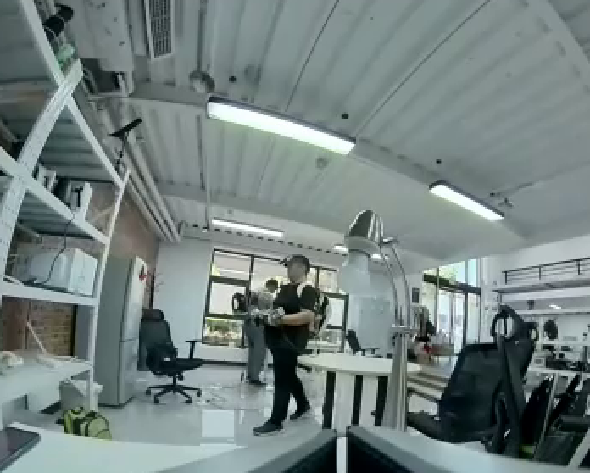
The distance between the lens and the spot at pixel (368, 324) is 22 ft.
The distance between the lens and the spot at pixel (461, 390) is 3 ft.
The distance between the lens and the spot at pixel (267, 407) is 9 ft.
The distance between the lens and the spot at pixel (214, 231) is 16 ft.
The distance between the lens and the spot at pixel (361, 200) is 13 ft.
